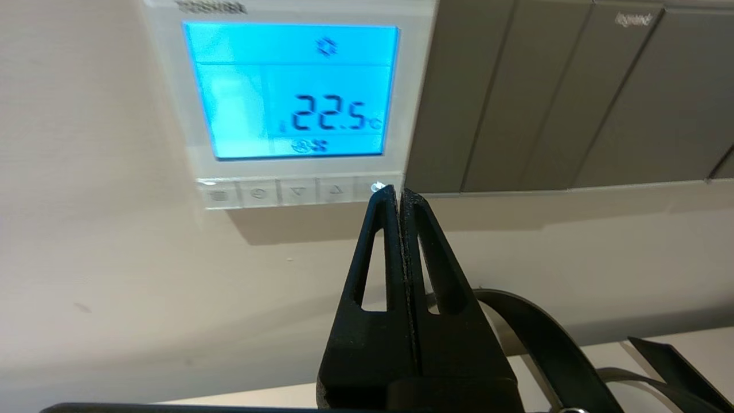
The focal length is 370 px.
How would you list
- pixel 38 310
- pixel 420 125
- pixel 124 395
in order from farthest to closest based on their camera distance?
1. pixel 124 395
2. pixel 38 310
3. pixel 420 125

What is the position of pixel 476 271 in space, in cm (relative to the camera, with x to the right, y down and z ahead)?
(7.5, 4.1, 25.9)

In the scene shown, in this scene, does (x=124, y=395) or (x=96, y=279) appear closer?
(x=96, y=279)

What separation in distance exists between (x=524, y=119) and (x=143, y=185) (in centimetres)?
16.9

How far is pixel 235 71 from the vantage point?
0.12 m

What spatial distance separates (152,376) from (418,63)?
307mm

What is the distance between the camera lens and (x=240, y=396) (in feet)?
0.90

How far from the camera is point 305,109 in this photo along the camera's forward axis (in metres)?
0.14

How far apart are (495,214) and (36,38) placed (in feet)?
0.71

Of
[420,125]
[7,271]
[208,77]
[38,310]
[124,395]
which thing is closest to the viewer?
[208,77]

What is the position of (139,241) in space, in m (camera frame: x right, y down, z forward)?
(-0.116, 0.015, 0.189)

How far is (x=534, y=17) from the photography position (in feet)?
0.42

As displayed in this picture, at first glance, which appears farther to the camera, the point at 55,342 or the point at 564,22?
the point at 55,342

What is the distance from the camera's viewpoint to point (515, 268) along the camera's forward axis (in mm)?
265

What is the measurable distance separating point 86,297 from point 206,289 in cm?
6.5

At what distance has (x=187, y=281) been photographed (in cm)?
21.7

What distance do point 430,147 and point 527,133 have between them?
0.04m

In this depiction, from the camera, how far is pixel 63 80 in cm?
13.0

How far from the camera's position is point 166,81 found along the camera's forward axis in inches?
4.69

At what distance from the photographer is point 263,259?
215mm

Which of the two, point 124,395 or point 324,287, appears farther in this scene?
point 124,395

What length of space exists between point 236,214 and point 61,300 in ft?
0.40

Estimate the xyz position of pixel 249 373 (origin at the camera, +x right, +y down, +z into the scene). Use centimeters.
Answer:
(-10.0, 13.5, 31.1)
